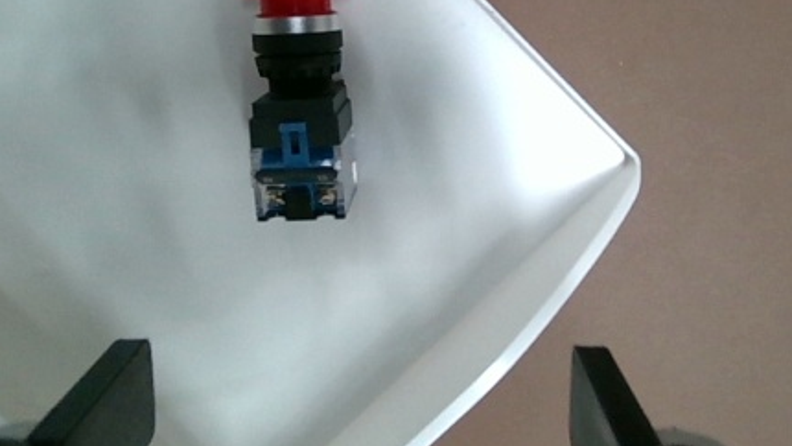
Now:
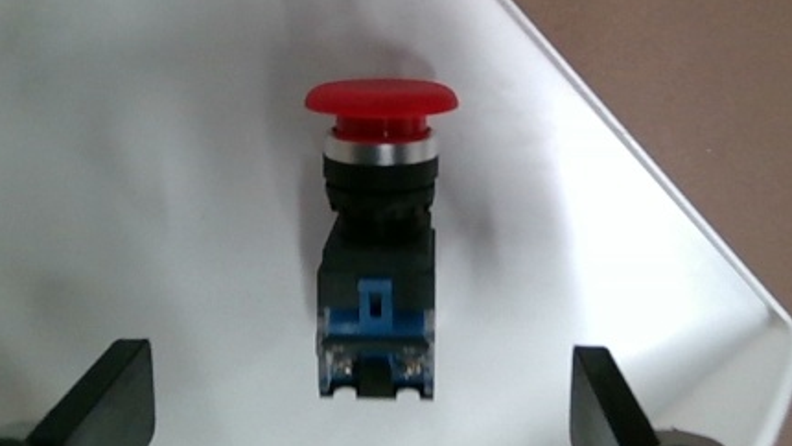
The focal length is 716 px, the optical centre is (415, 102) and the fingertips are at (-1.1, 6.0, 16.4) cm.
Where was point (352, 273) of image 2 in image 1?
[275, 119]
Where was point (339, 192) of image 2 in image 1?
[263, 59]
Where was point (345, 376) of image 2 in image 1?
[278, 206]
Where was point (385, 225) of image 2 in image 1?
[298, 81]
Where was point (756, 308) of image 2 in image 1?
[614, 153]
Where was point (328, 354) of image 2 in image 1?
[262, 187]
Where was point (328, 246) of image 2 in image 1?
[257, 101]
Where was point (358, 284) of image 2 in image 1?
[279, 127]
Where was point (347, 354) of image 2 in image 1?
[277, 187]
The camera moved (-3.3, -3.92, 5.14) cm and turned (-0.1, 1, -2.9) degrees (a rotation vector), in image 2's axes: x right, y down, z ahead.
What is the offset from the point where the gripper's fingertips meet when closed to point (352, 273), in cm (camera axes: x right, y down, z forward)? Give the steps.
Match in image 1: (275, 119)
Lens distortion: small
Without the rotation = (275, 119) rotated by (0.1, -1, 2.9) degrees = (261, 110)
Parallax in y = 110 − 273 = -163 px
Pixels from centre = 110 − 102 = 8 px
Depth = (focal length × move down − pixels from centre × move ahead) ÷ parallax = (716 × (-3.92) − 8 × 5.14) ÷ (-163) = (-2806.72 − 41.12) ÷ (-163) = -2847.84 ÷ (-163) = 17.5 cm
Right of the camera = (x − centre x) × depth ÷ focal length = (352 − 415) × 17.5 ÷ 716 = -1.5 cm
Down from the camera = (y − centre y) × depth ÷ focal length = (273 − 102) × 17.5 ÷ 716 = 4.2 cm
Offset = (right, down, depth) − fingertips = (-1.5, 4.2, 17.5) − (-1.1, 6.0, 16.4) = (-0.4, -1.8, 1.1) cm
Is that point where the fingertips would close? maybe
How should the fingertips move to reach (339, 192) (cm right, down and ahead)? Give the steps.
Match in image 1: (263, 59)
Lens distortion: small
Without the rotation = (263, 59) rotated by (0.1, -1, 2.9) degrees = (252, 50)
Parallax in y = 50 − 192 = -142 px
Pixels from centre = 50 − 102 = -52 px
Depth = (focal length × move down − pixels from centre × move ahead) ÷ parallax = (716 × (-3.92) − (-52) × 5.14) ÷ (-142) = (-2806.72 − (-267.28)) ÷ (-142) = -2539.44 ÷ (-142) = 17.9 cm
Right of the camera = (x − centre x) × depth ÷ focal length = (339 − 415) × 17.9 ÷ 716 = -1.9 cm
Down from the camera = (y − centre y) × depth ÷ focal length = (192 − 102) × 17.9 ÷ 716 = 2.2 cm
Offset = (right, down, depth) − fingertips = (-1.9, 2.2, 17.9) − (-1.1, 6.0, 16.4) = (-0.8, -3.8, 1.5) cm
Is that point where the fingertips would close? no
